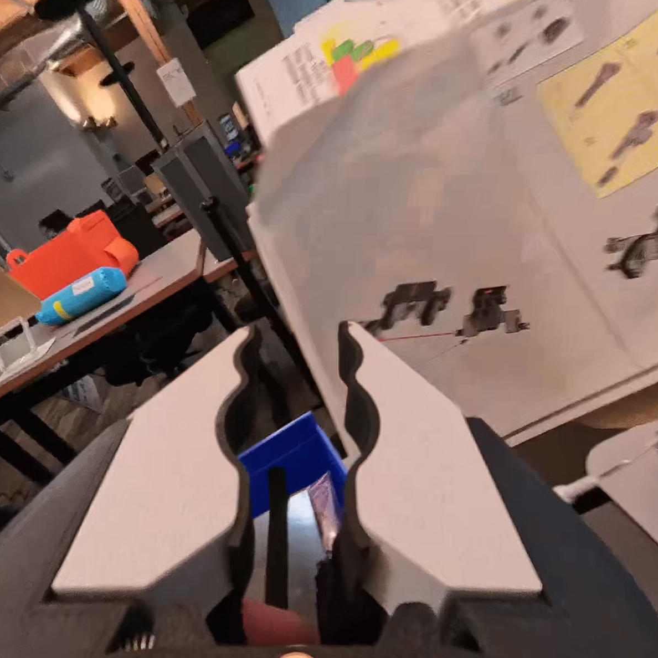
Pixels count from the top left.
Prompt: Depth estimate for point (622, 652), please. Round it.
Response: Maybe 5 centimeters.

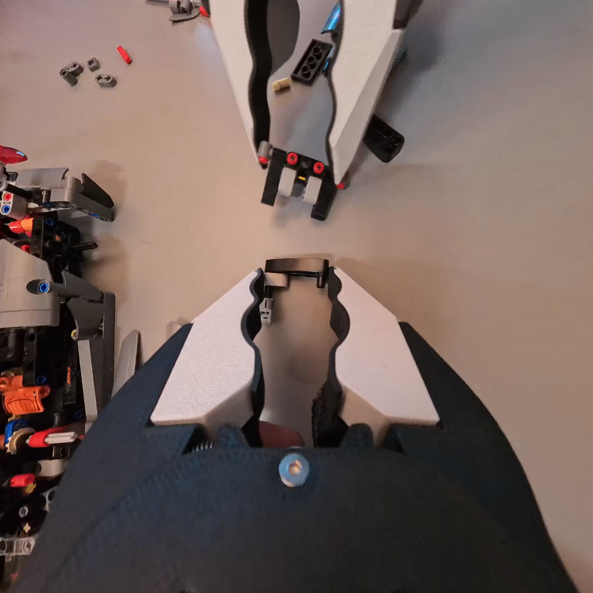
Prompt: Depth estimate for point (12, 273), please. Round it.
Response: Maybe 13 centimeters.

